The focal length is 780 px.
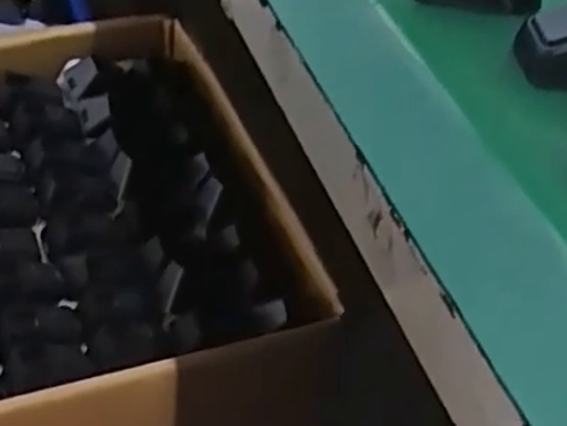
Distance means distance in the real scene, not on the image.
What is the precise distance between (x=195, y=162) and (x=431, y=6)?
1.258ft

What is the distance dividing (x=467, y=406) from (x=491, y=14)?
8.61 inches

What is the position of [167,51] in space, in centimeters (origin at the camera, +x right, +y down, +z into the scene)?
(-12.5, -17.5, 83.7)

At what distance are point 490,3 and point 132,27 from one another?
0.51m

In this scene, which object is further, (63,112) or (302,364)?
(63,112)

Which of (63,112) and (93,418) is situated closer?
(93,418)

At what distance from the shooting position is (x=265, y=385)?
636 millimetres

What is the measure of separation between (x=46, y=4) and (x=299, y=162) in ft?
2.15

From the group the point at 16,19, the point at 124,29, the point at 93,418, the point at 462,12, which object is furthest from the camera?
the point at 16,19

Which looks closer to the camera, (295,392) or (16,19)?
(295,392)

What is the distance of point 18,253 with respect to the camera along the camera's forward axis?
698 millimetres

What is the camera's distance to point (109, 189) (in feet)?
2.55

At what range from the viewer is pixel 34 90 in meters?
0.81

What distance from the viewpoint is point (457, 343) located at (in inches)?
11.46

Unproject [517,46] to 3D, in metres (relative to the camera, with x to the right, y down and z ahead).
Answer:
(0.115, -0.082, 0.386)

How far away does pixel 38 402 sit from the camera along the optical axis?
588mm

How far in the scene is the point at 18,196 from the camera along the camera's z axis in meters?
0.77

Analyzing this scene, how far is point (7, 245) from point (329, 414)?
1.057 feet

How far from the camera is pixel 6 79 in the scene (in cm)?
80.3

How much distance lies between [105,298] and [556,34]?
0.47 meters

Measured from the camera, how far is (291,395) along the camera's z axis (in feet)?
2.10

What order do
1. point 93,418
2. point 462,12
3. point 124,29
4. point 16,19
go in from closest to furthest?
point 462,12
point 93,418
point 124,29
point 16,19

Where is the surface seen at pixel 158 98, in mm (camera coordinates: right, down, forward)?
(-129, -118, 798)
